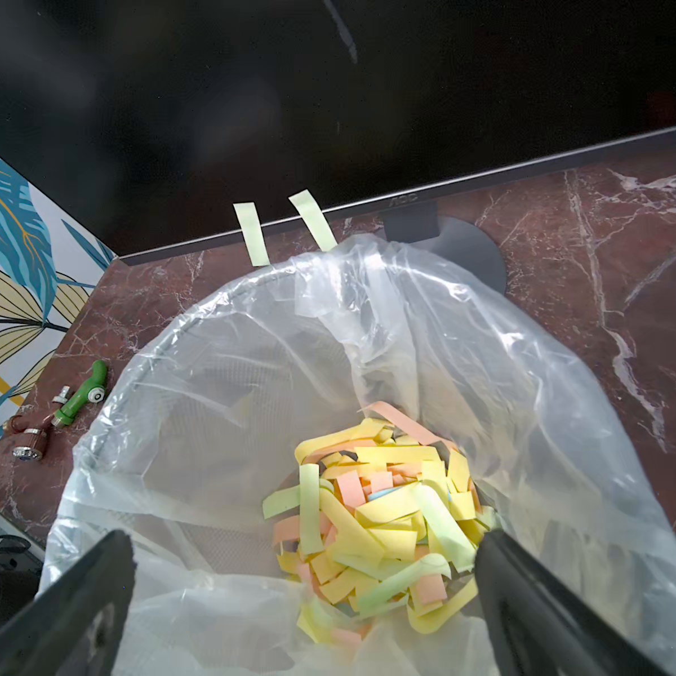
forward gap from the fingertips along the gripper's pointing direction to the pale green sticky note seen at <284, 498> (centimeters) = 17.3
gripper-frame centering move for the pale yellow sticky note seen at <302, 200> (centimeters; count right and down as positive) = [-0.3, -3.5]
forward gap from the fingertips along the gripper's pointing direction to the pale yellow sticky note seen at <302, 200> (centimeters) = 28.6
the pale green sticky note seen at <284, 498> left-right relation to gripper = left
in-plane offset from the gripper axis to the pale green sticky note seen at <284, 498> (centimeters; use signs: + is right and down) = [-1.8, 18.1]
